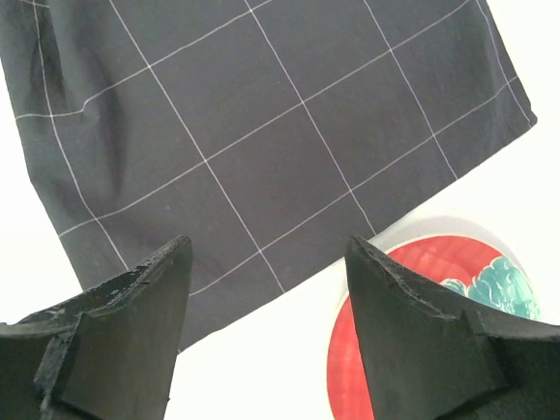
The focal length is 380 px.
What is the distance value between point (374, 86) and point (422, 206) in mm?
117

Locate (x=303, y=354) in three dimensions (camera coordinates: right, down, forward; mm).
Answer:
(20, 125, 329)

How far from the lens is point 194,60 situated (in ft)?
0.98

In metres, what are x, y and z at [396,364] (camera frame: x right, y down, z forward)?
(0.029, 0.038, 0.094)

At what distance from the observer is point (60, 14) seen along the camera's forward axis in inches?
10.81

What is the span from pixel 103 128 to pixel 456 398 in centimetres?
29.3

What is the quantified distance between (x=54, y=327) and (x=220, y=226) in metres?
0.24

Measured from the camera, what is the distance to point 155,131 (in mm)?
295

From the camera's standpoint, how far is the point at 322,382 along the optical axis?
1.094 feet

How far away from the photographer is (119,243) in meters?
0.29

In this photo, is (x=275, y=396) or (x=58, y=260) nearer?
(x=58, y=260)

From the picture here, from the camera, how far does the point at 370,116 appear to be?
334 mm

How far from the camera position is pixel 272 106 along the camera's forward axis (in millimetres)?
314

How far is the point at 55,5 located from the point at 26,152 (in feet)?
0.37

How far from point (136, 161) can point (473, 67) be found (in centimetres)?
31.7

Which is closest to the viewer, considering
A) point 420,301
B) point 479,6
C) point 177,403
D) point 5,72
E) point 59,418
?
point 59,418

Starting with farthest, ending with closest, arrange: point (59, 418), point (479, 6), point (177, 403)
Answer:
point (479, 6) → point (177, 403) → point (59, 418)

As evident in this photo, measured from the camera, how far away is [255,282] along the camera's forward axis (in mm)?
317

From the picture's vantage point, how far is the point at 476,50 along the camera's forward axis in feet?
1.17

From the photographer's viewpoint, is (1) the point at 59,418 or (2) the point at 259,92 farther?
(2) the point at 259,92

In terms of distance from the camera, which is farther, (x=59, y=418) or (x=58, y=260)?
(x=58, y=260)

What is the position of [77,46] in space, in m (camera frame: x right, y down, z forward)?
(-0.154, -0.124, 0.280)

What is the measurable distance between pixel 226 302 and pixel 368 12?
280mm
